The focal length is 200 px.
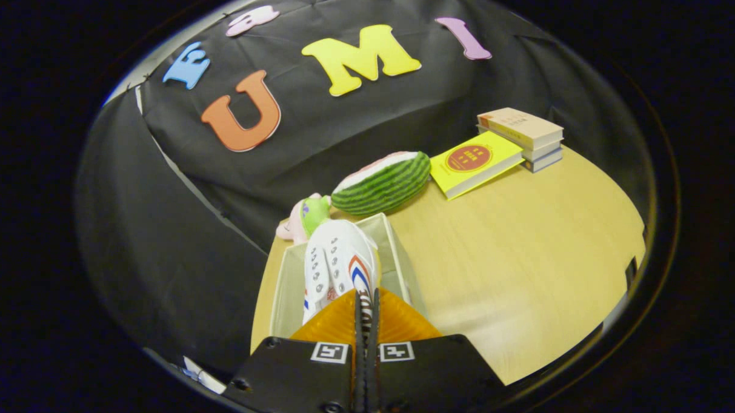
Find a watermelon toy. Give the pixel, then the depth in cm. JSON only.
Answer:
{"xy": [385, 181], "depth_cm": 48.3}

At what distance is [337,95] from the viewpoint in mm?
586

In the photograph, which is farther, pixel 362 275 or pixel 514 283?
pixel 514 283

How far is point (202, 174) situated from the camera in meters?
0.656

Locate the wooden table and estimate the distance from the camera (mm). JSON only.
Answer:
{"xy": [518, 262], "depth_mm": 276}

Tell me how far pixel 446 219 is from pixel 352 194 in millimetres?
250

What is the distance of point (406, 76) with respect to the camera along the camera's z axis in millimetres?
561

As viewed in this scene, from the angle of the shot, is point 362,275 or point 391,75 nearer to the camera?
point 362,275

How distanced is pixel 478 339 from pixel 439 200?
1.366 feet

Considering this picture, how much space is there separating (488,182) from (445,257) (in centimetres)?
30.4

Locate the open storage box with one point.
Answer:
(397, 256)

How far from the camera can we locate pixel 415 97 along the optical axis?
0.612 metres

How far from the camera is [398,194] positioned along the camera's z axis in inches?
19.69

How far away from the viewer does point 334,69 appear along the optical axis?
524mm

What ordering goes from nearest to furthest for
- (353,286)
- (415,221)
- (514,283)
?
1. (353,286)
2. (514,283)
3. (415,221)

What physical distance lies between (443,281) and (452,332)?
0.121 metres

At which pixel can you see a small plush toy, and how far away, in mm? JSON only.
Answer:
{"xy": [303, 221], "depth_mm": 525}

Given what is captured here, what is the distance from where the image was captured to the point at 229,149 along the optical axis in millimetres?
628

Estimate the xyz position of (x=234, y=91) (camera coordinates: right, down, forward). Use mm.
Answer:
(-528, -533, 495)

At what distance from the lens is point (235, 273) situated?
28.69 inches

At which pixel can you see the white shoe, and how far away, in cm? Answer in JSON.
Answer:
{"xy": [336, 262], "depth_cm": 17.0}

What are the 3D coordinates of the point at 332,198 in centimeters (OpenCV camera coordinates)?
(-10.3, -2.8, 56.7)
